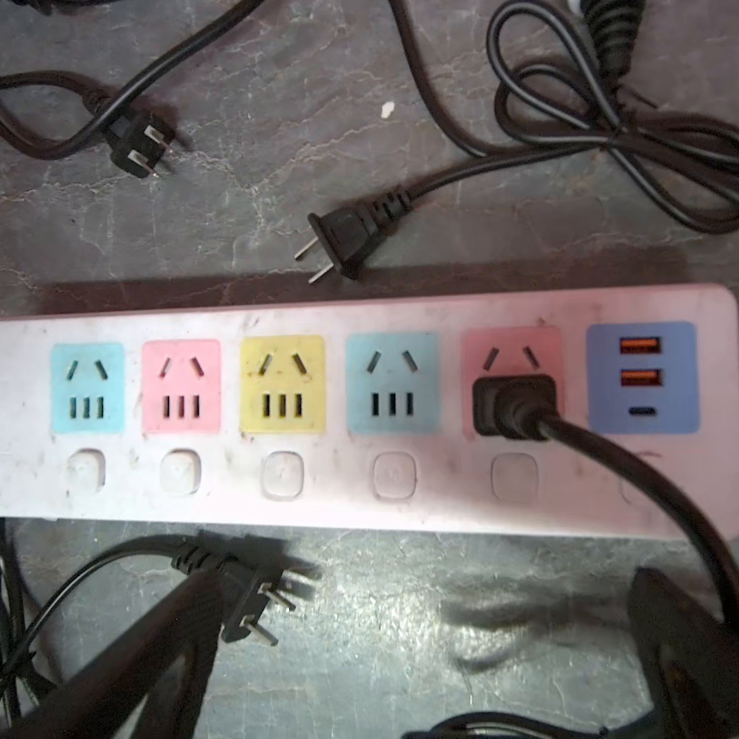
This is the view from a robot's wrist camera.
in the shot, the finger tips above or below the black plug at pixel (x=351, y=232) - Below.
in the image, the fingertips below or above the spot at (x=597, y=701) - Above.
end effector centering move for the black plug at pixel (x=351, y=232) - 1.2 inches left; 2.2 inches up.
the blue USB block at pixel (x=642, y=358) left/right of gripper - Right.
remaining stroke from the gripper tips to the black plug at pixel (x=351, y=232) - 4.4 inches.
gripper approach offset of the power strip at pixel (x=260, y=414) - 2.7 inches.
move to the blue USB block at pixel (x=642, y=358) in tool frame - 2.8 inches right; 1.1 inches up; 2.4 inches forward.
